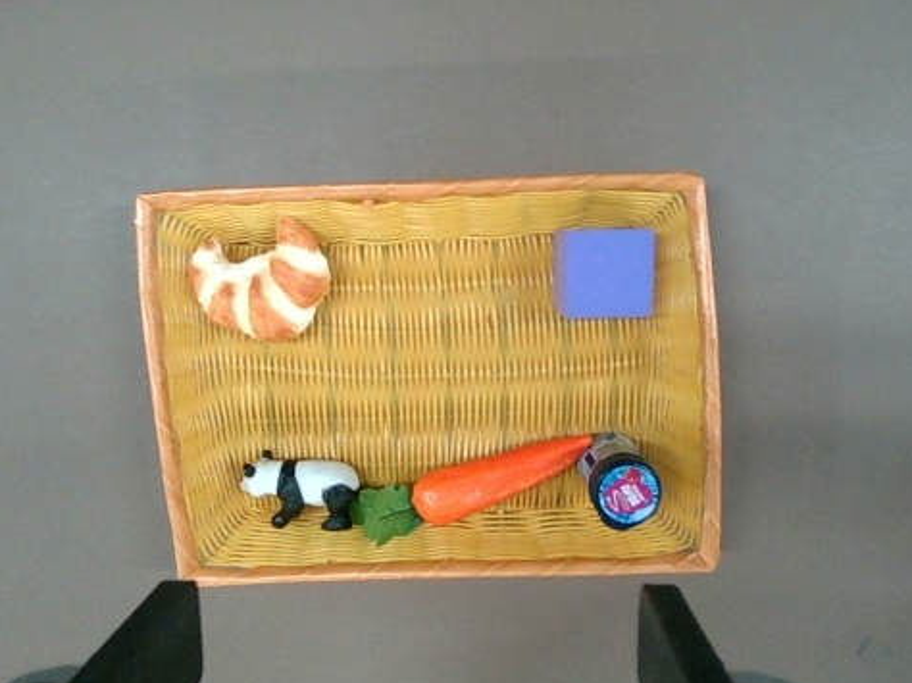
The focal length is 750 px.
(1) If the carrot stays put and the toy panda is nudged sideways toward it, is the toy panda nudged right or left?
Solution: right
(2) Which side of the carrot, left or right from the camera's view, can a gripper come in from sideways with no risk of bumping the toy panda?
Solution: right
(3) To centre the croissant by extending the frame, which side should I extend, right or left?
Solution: left
